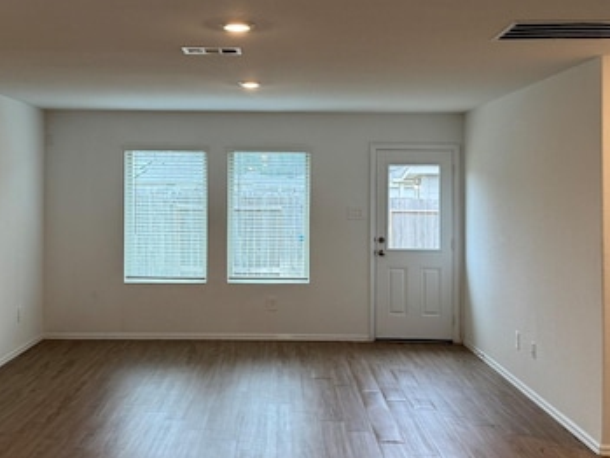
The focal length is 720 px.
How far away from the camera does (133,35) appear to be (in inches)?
143

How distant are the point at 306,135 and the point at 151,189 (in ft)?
5.61

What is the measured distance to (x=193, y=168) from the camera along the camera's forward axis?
7419 mm

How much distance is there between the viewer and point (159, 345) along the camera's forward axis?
7173 mm

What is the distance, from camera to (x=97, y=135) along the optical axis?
23.9 feet

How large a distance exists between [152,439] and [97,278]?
328 cm

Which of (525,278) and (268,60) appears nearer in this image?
(268,60)

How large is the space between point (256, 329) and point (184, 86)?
2980 mm

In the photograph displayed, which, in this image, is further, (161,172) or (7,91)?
(161,172)

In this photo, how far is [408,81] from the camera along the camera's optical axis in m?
5.22

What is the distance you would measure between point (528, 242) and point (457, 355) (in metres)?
1.82

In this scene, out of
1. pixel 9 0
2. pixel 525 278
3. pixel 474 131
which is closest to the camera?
pixel 9 0

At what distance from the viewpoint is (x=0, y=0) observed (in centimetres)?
293

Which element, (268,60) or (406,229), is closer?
(268,60)

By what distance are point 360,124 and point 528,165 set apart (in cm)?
232

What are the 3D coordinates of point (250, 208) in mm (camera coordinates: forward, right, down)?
(7476, -567, -214)

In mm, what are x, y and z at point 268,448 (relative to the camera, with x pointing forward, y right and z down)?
(4306, -220, 1273)

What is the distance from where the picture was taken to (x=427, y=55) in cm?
421

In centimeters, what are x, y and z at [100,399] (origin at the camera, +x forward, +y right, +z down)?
(524, -148, 123)

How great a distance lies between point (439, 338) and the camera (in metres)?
7.60

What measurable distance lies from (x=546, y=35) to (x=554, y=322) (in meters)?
2.12

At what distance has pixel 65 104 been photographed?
6.68 meters

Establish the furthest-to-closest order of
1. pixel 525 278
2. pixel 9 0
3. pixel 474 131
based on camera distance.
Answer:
pixel 474 131
pixel 525 278
pixel 9 0
